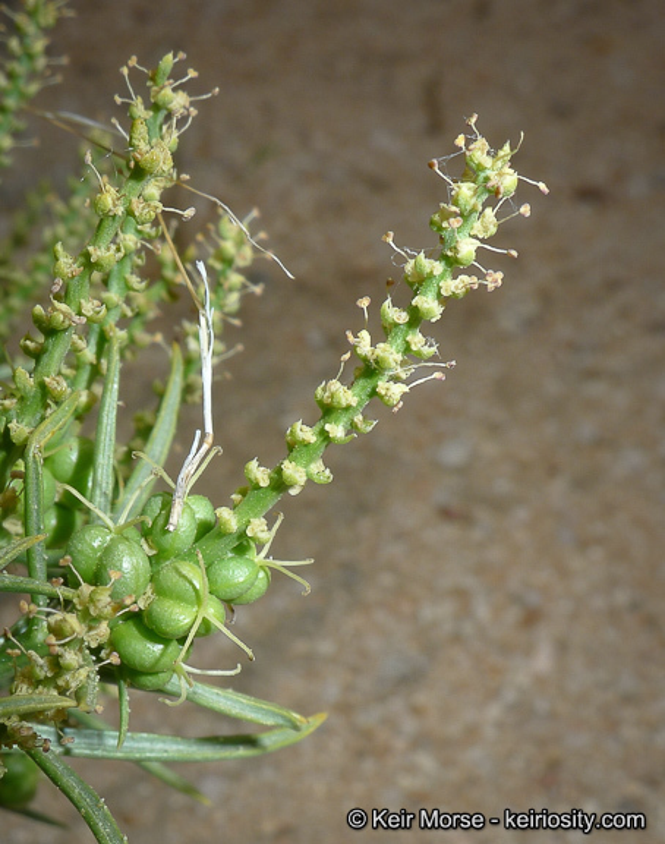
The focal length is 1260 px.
What is the depth value of the leaf at [177, 743]? Answer: 0.098 meters
Say the depth of point [97, 362]. Answer: 0.098 meters
What distance separates the flowering stalk at [396, 342] from the camera? Answer: 0.084 meters
Estimate depth: point [51, 384]. Answer: 0.088 meters
please estimate depth for the green fruit cluster at [163, 583] Answer: 0.085 meters
What's the straight distance from the green seed capsule at [144, 648] over to the leaf at [177, 743]? Answer: 0.016 meters
